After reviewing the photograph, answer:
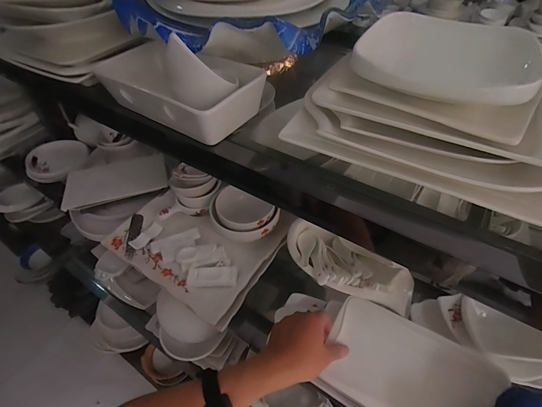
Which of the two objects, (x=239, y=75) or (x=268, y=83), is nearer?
(x=239, y=75)

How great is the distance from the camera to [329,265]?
0.552m

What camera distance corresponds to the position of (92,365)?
152.1 cm

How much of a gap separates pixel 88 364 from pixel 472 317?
1.746 meters

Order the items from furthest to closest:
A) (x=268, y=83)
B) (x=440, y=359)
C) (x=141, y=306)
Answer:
1. (x=141, y=306)
2. (x=268, y=83)
3. (x=440, y=359)

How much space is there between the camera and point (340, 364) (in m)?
0.506

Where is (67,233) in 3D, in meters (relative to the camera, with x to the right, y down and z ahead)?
(-0.749, 0.111, 1.105)

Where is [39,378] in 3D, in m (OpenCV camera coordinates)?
(-1.226, 0.926, 1.595)

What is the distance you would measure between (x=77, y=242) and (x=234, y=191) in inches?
30.43

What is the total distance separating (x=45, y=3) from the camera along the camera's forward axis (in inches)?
18.83

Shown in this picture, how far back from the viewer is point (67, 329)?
5.233ft

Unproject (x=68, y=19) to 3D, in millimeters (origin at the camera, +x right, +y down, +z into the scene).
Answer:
(-317, -287, 470)

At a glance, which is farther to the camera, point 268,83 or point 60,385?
point 60,385

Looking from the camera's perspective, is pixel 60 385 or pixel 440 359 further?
pixel 60 385

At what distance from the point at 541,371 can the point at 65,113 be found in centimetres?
124.1

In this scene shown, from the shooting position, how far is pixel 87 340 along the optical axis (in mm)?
1552

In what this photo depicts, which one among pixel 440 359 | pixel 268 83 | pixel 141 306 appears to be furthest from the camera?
pixel 141 306

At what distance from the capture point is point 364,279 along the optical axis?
541mm

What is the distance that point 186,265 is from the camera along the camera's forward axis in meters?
0.619

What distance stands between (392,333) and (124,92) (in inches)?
22.49

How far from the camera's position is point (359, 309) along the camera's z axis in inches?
20.59

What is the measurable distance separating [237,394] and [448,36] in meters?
0.516

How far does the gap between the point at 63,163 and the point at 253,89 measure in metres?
0.785
